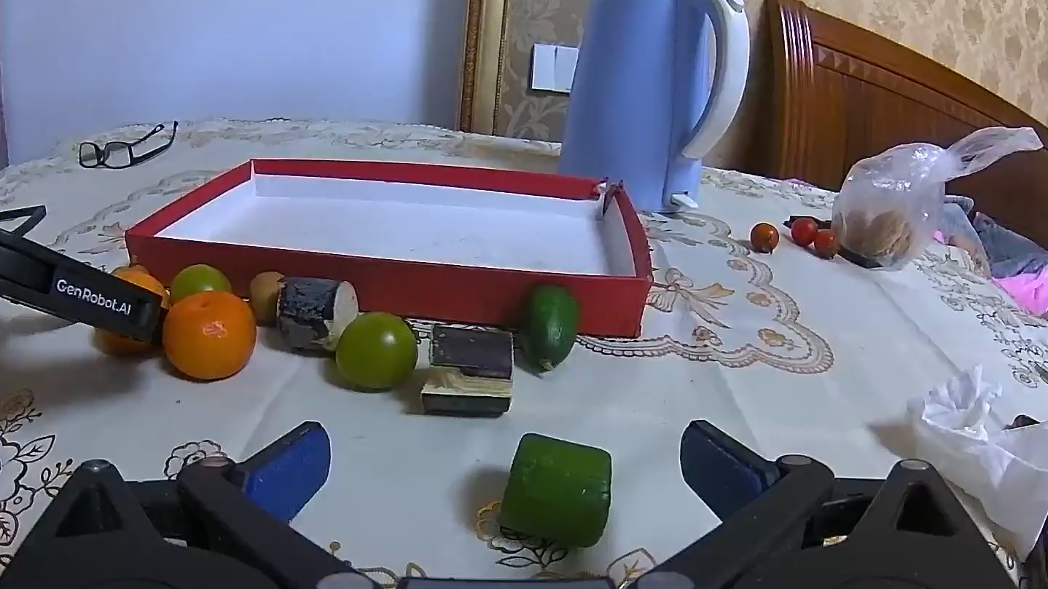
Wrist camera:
narrower than 20 mm, the green block near (557,496)?
[A] Yes [B] No
Answer: B
